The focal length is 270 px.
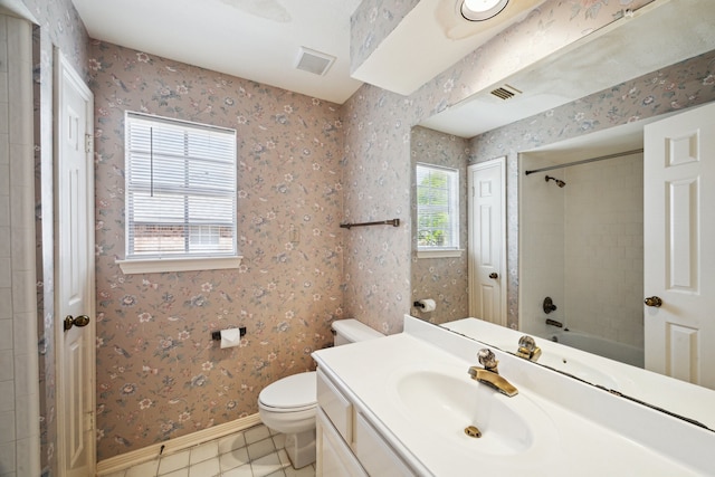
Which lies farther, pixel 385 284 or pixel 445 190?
pixel 385 284

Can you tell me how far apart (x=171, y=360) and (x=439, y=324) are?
1.61m

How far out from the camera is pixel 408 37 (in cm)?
109

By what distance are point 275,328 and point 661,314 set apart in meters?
1.93

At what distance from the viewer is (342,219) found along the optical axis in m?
2.23

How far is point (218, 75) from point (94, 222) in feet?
3.80

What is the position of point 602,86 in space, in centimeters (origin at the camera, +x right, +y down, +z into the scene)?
(69, -43, 77)

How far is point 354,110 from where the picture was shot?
2078 millimetres

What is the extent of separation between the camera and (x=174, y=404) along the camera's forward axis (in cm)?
170

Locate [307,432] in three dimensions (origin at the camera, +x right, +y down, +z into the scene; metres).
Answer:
(-0.29, 1.14, 1.61)

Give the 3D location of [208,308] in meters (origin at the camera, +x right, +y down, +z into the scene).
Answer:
(-0.96, 0.45, 1.77)

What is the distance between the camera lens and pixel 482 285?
1.12m

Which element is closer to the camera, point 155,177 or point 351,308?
point 155,177

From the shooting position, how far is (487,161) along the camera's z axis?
42.5 inches

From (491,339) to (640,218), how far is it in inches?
24.4

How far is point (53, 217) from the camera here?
110cm

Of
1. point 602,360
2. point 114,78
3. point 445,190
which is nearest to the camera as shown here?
point 602,360

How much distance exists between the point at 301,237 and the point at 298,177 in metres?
0.45

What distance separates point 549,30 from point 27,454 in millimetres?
2293

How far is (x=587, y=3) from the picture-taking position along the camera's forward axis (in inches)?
31.0

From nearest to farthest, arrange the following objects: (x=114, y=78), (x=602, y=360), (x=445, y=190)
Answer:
1. (x=602, y=360)
2. (x=445, y=190)
3. (x=114, y=78)

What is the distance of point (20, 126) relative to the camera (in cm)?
97

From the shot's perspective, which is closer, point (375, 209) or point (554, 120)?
point (554, 120)
